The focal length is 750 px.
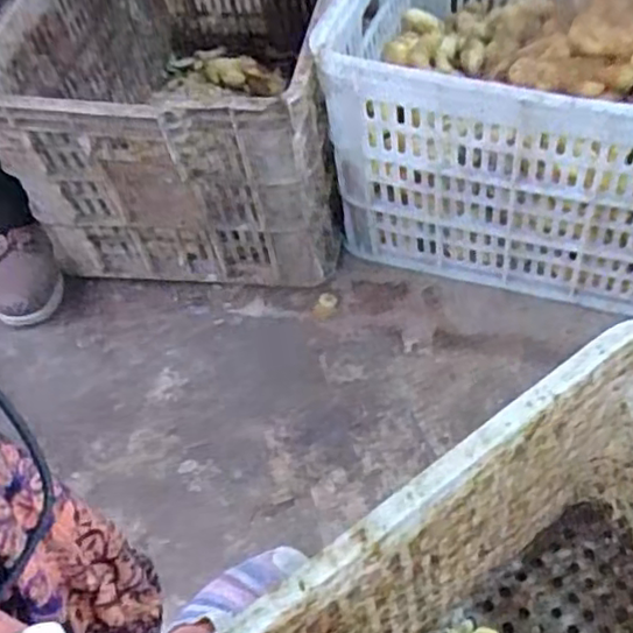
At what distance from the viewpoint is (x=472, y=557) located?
1.925 feet

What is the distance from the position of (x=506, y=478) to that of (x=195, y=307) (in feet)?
1.698

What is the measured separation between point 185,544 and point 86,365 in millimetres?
269

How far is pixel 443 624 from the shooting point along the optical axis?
648mm

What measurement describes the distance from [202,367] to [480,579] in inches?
15.48

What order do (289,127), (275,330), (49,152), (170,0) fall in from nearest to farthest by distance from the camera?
(289,127) < (49,152) < (275,330) < (170,0)

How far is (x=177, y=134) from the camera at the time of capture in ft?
2.460

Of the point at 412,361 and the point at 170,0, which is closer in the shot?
the point at 412,361

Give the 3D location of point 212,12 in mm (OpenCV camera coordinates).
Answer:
(-154, -466, 1217)

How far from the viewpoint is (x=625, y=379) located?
53.8cm

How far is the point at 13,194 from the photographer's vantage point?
2.936 ft

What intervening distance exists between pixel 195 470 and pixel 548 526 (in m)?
0.364

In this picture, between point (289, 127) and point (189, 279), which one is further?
point (189, 279)

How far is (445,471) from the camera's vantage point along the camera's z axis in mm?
454

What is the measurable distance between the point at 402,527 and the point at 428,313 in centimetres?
46.4

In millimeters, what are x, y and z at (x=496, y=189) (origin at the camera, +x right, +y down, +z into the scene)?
(190, -134, 786)

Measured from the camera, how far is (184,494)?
784mm

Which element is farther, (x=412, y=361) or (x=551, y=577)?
(x=412, y=361)

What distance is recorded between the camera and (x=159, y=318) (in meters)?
0.930

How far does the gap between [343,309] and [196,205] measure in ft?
0.674

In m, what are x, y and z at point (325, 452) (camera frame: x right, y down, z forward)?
(0.011, 0.144, 0.791)

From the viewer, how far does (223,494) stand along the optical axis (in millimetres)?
775

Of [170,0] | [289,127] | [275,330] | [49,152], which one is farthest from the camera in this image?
[170,0]
